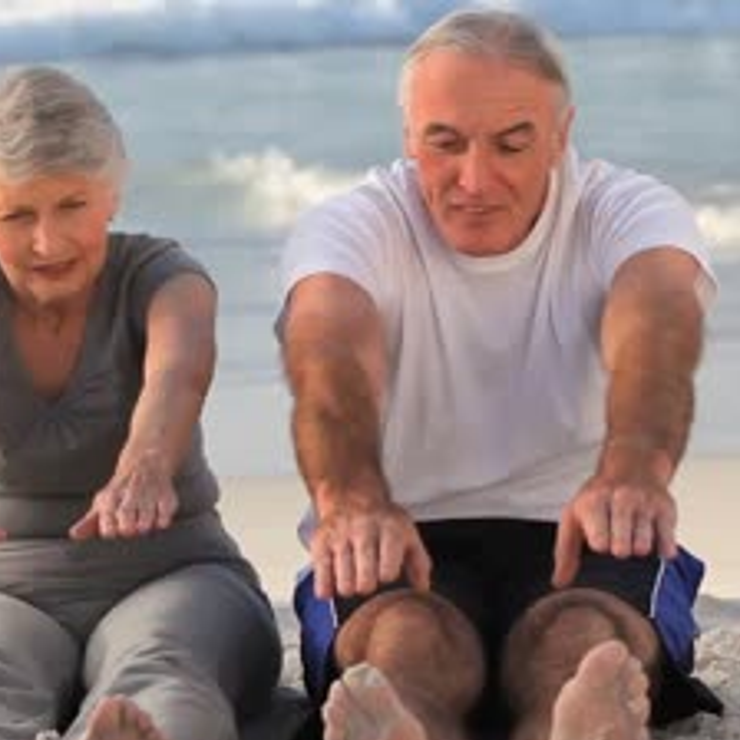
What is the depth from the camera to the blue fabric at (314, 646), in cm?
421.1
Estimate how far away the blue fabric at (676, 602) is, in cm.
418.8
